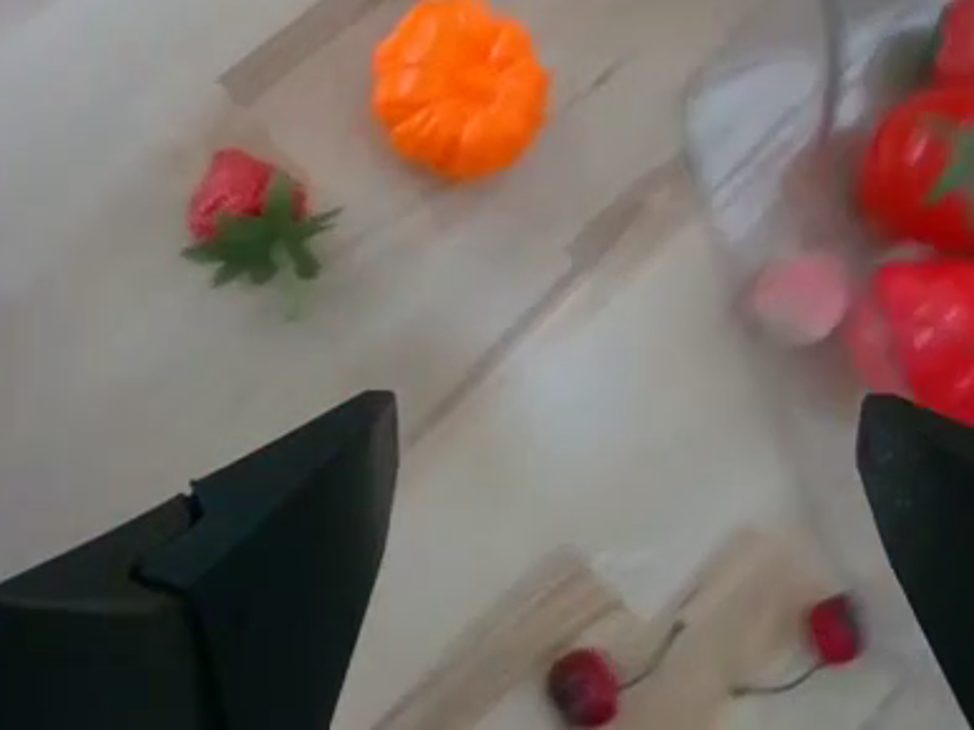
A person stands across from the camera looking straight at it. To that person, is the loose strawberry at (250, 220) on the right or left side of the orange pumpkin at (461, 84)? right
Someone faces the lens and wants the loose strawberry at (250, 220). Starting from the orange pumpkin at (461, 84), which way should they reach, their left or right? right
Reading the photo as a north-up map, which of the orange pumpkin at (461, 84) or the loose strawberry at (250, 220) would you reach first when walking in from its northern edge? the orange pumpkin
